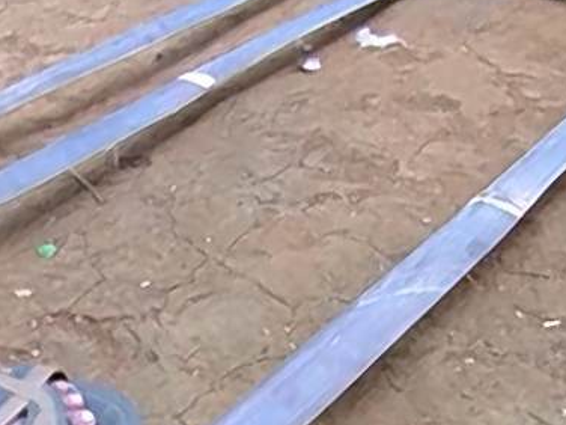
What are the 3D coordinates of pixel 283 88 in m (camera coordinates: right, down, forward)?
(0.001, -0.151, 1.112)

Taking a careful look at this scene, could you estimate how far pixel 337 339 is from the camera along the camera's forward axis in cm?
65.0

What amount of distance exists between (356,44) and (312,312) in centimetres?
55.3

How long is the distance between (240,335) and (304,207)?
0.617 ft

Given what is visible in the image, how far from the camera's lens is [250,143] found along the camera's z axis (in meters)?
1.00

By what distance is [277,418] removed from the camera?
591mm

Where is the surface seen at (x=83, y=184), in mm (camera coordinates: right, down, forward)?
(-210, -28, 949)

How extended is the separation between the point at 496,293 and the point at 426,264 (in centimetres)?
8.7

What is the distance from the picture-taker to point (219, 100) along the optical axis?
1.10m

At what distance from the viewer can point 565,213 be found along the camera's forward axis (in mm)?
868

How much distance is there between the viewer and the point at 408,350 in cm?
71.6

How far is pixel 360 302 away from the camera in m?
0.69

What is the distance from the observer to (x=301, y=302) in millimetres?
770

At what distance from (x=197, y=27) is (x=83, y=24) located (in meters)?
0.17

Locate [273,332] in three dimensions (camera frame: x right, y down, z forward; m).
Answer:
(-0.008, 0.100, 0.742)

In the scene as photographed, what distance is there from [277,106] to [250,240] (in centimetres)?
26.8

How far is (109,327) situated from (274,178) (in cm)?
25.9

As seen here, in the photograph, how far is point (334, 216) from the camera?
2.873 feet
